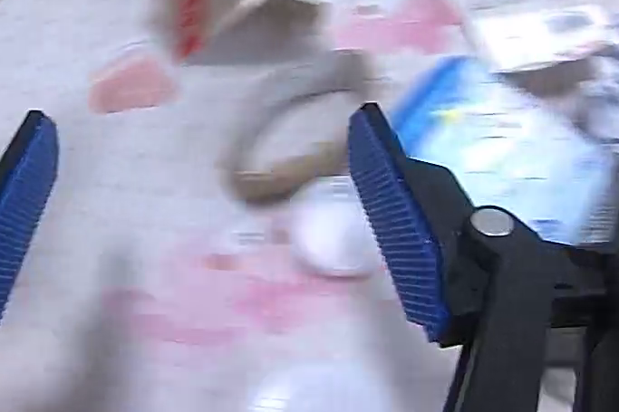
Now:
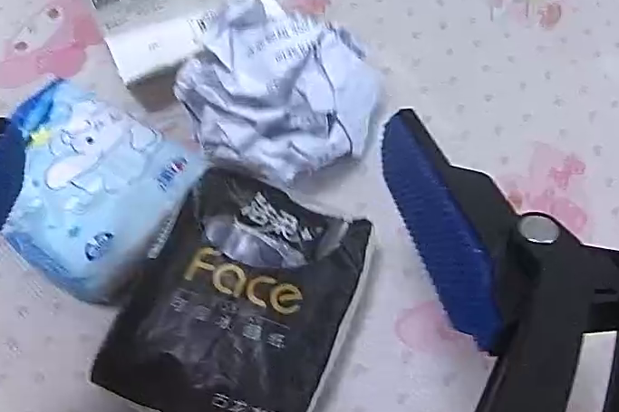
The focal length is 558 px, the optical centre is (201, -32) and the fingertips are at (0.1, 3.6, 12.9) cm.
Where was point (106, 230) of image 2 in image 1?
[543, 216]
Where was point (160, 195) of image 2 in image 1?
[581, 185]
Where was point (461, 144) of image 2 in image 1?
out of view
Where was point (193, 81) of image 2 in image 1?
[610, 78]
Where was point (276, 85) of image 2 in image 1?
out of view
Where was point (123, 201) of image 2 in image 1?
[549, 189]
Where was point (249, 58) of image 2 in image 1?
out of view
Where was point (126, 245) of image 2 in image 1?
[567, 231]
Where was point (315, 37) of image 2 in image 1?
out of view
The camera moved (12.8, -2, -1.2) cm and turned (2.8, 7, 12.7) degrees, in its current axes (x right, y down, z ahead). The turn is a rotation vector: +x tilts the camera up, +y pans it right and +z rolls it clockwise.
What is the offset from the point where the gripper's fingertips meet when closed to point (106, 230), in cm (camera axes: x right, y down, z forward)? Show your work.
Same point in image 1: (543, 216)
Lens distortion: too large to triangulate
Depth by eye ≈ 15.1 cm
Right of the camera ≈ -2.8 cm
Down from the camera ≈ 7.8 cm
From the fingertips = (right, down, depth) − fingertips = (-2.8, 7.8, 15.1) − (0.1, 3.6, 12.9) = (-2.9, 4.2, 2.2) cm
If I closed now, would that point be between the fingertips? no
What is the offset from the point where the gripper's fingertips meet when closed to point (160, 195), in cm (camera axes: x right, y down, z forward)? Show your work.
Same point in image 1: (581, 185)
Lens distortion: too large to triangulate
Depth by eye ≈ 15.7 cm
Right of the camera ≈ -1.2 cm
Down from the camera ≈ 6.8 cm
From the fingertips = (right, down, depth) − fingertips = (-1.2, 6.8, 15.7) − (0.1, 3.6, 12.9) = (-1.3, 3.2, 2.8) cm
If I closed now, would that point be between the fingertips? no
